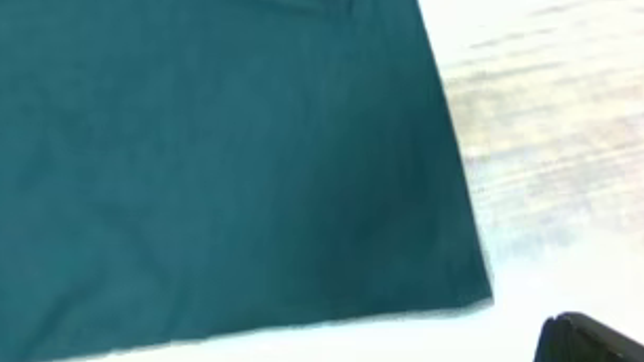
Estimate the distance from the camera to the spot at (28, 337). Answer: About 409 mm
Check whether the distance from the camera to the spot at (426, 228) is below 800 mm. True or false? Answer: True
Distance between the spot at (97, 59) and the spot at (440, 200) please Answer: About 203 mm
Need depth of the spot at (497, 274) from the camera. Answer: About 385 mm
